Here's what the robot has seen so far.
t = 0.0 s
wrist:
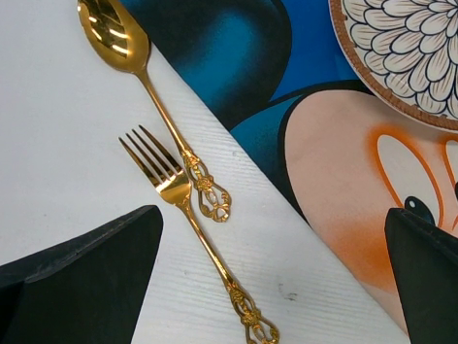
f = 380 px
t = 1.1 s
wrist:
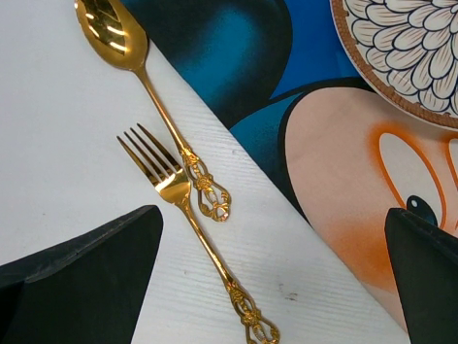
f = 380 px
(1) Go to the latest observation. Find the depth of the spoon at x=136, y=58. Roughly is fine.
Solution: Around 29 centimetres.
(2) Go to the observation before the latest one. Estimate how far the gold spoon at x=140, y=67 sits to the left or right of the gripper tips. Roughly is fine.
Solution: Left 11 centimetres.
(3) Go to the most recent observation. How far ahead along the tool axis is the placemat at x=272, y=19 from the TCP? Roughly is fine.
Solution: Around 20 centimetres.
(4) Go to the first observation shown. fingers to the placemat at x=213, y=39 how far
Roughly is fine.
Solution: Around 20 centimetres.
